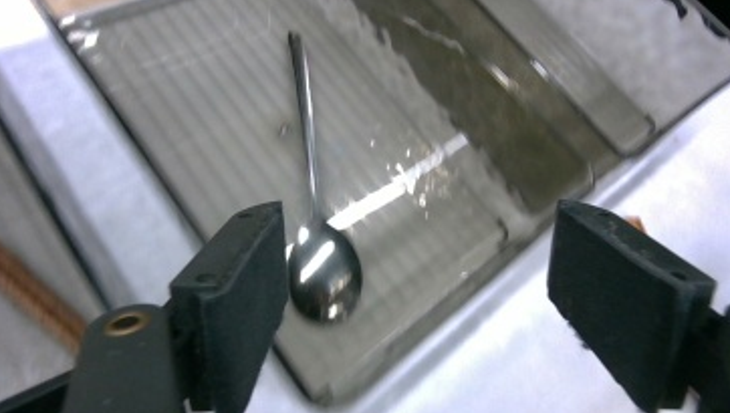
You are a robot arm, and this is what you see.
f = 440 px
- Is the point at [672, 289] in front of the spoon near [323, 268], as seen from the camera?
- yes
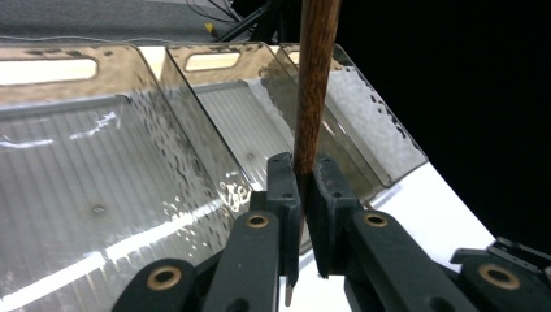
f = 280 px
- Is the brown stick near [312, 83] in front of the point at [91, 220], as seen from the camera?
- yes
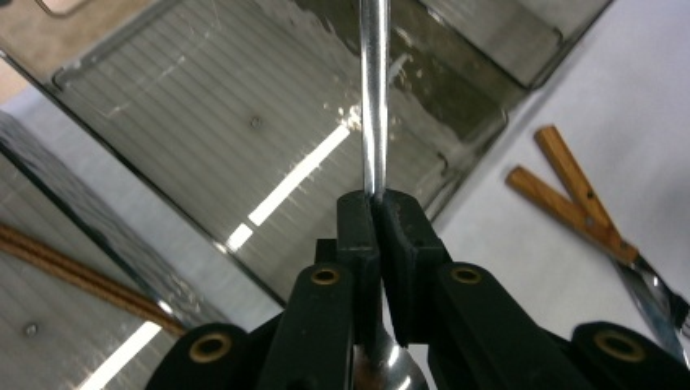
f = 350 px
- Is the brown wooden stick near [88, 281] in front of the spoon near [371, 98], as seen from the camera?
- no
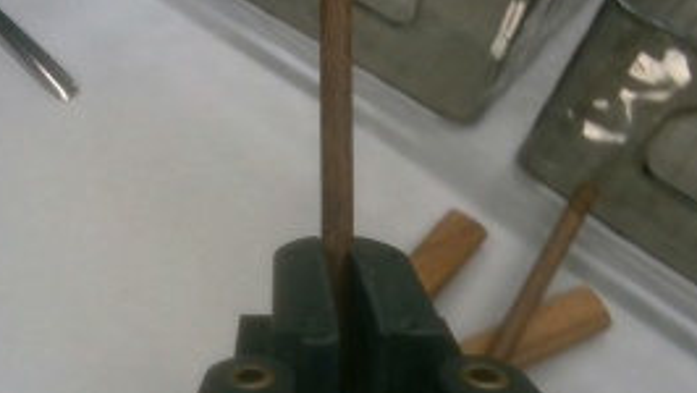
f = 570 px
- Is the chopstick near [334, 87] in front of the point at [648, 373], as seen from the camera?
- yes
